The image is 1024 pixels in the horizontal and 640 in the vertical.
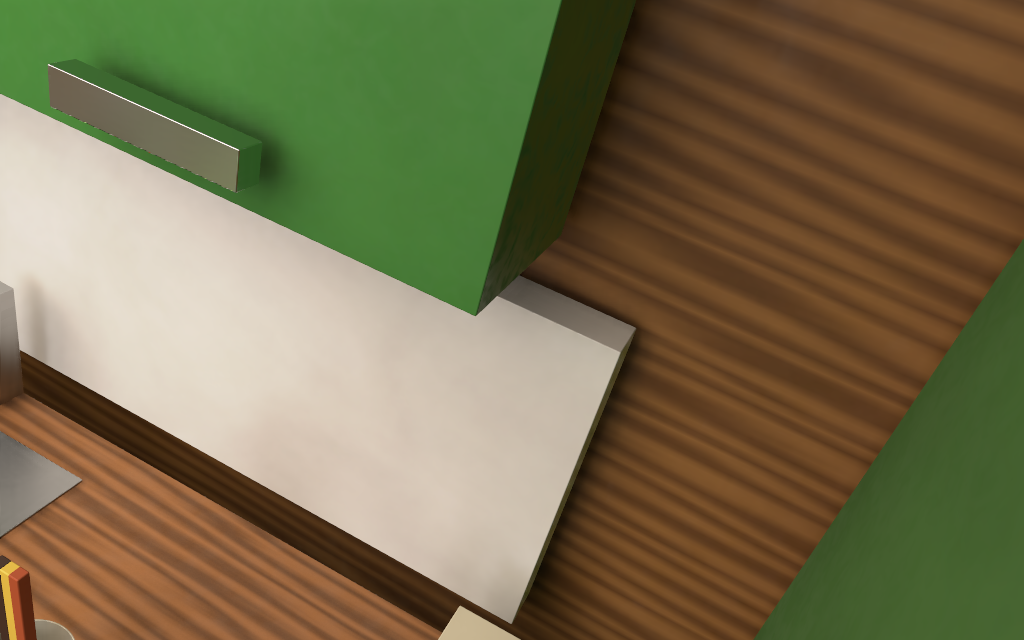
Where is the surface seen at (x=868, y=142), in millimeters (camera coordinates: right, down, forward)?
(419, -208, 945)

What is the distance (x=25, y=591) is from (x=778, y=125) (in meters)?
1.040

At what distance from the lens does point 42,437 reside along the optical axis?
4.987ft

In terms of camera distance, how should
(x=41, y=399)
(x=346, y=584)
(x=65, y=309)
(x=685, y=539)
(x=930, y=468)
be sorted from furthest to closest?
(x=41, y=399) → (x=65, y=309) → (x=346, y=584) → (x=685, y=539) → (x=930, y=468)

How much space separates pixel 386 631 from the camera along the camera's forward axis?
1364 mm

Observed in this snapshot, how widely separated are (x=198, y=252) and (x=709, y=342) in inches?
32.64

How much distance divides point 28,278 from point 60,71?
812 millimetres

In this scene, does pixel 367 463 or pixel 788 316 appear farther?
pixel 367 463

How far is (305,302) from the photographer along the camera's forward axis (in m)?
1.275

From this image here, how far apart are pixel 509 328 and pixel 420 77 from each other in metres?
0.441

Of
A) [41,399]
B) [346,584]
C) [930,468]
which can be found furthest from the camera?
[41,399]

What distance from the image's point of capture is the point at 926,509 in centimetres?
75.2

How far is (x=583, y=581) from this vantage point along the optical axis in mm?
1428

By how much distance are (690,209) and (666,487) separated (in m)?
0.459

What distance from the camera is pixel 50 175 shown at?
1.390 metres

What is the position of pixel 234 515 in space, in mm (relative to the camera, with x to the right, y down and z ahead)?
(-511, 360, 1483)

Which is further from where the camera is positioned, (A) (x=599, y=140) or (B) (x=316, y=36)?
(A) (x=599, y=140)

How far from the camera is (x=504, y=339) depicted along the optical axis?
1151 millimetres

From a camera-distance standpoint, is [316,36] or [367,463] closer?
[316,36]

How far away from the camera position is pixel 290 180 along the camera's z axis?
90.3 cm

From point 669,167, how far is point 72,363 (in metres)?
1.241

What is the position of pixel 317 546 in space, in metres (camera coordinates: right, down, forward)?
(-0.409, 0.477, 1.693)

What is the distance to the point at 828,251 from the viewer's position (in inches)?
40.00
